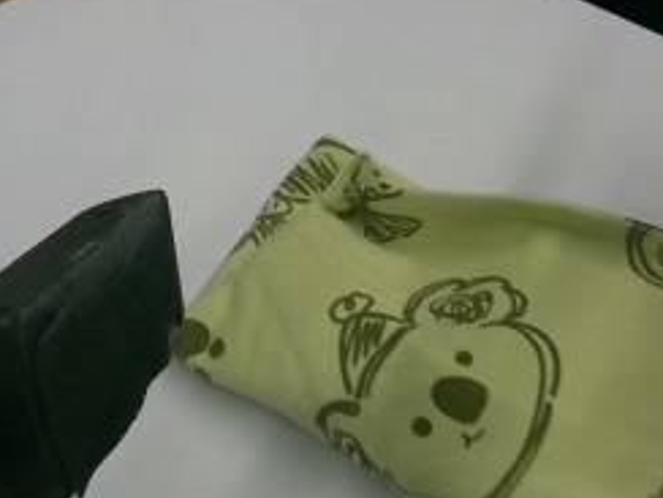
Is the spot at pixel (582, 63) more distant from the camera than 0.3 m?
yep

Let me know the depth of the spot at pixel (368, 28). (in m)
around 0.373 m

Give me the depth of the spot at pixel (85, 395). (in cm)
around 7.5 cm

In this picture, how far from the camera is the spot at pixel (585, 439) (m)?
around 0.182 m

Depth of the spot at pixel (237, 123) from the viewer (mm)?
around 306 mm

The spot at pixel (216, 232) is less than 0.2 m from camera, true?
nope

